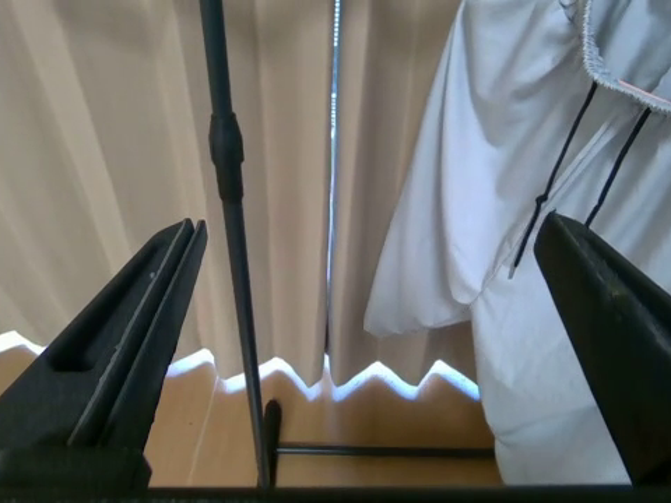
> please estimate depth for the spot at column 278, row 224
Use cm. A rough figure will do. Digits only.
91
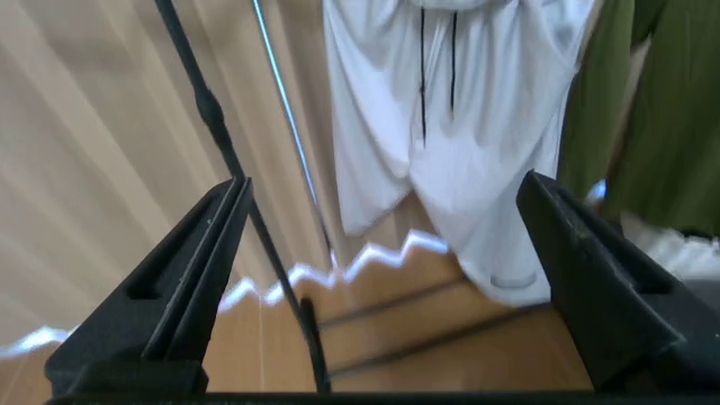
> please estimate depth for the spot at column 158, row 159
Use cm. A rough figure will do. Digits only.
89
